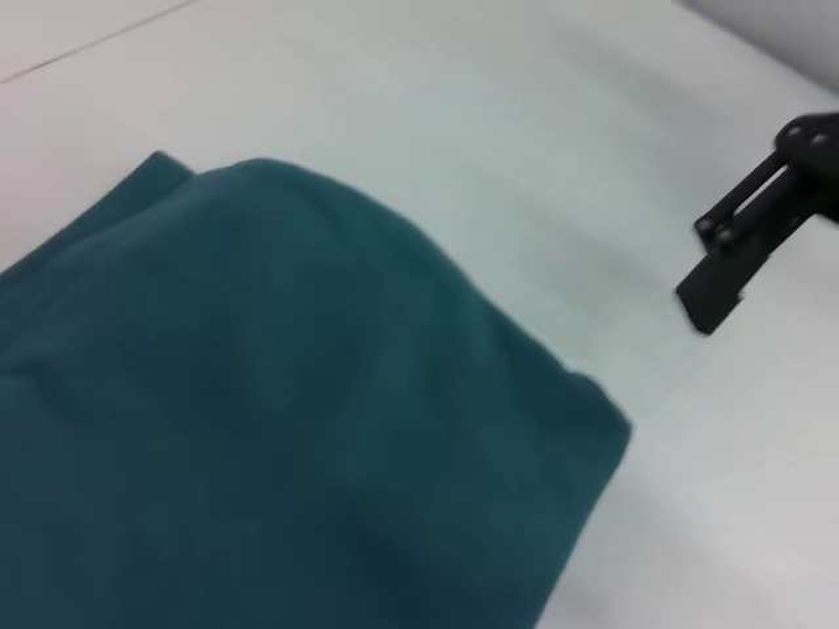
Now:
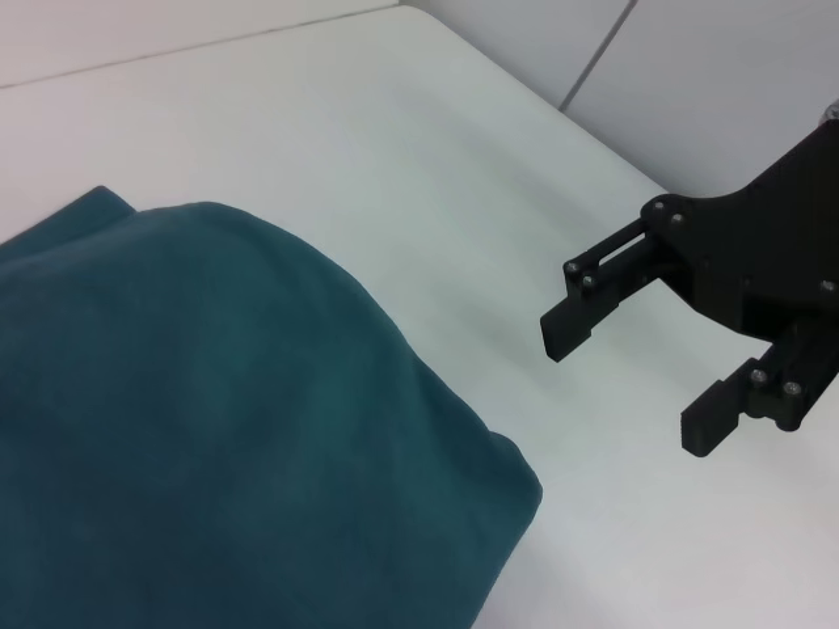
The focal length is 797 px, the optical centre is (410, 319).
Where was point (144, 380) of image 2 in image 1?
[211, 358]
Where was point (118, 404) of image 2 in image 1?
[188, 384]
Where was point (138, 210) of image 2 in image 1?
[196, 173]
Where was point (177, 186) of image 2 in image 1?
[236, 140]
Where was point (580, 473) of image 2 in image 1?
[676, 401]
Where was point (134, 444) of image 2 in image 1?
[206, 424]
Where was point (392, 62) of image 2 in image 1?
out of view
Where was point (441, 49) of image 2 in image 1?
out of view
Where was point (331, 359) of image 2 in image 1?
[396, 317]
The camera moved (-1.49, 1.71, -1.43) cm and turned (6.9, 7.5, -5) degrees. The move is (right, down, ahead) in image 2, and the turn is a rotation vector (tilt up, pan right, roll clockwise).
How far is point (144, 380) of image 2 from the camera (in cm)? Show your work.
In image 1: (211, 358)
Lens distortion: small
Corrected for the turn = (211, 358) rotated by (-6.9, -7.5, 5) degrees = (85, 436)
Parallax in x = 85 - 144 = -59 px
Pixels from centre = 85 - 410 = -325 px
Depth = (focal length * move right - pixels from centre * move ahead) / parallax = (797 * (-1.49) - (-325) * (-1.43)) / (-59) = (-1187.53 - 464.75) / (-59) = -1652.28 / (-59) = 28.0 cm
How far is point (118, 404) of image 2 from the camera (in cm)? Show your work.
In image 1: (188, 384)
Lens distortion: small
Corrected for the turn = (188, 384) rotated by (-6.9, -7.5, 5) degrees = (56, 462)
Parallax in x = 56 - 118 = -62 px
Pixels from centre = 56 - 410 = -354 px
Depth = (focal length * move right - pixels from centre * move ahead) / parallax = (797 * (-1.49) - (-354) * (-1.43)) / (-62) = (-1187.53 - 506.22) / (-62) = -1693.75 / (-62) = 27.3 cm
